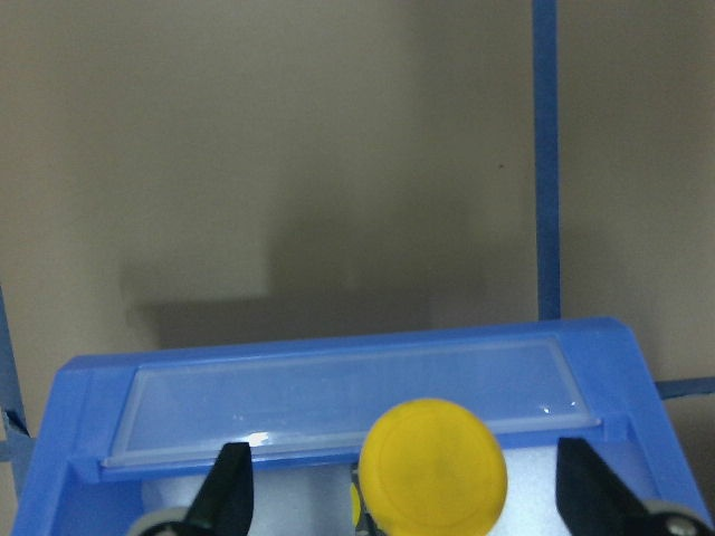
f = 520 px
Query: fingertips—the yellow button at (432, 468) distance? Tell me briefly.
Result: 3.0cm away.
